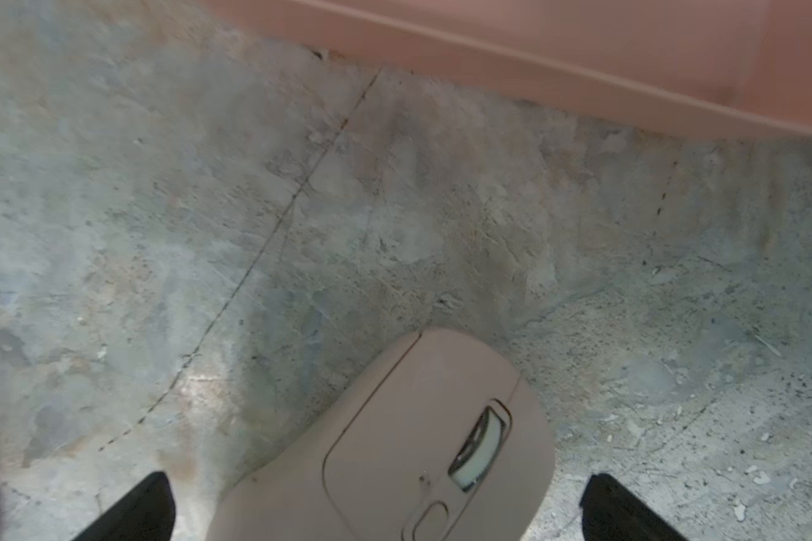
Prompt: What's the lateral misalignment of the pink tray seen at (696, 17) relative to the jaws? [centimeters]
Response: right 9.8 cm

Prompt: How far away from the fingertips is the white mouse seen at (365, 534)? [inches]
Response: approx. 0.4 in

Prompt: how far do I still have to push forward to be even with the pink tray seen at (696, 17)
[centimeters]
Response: approx. 8.1 cm

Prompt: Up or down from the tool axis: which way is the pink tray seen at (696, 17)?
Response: up

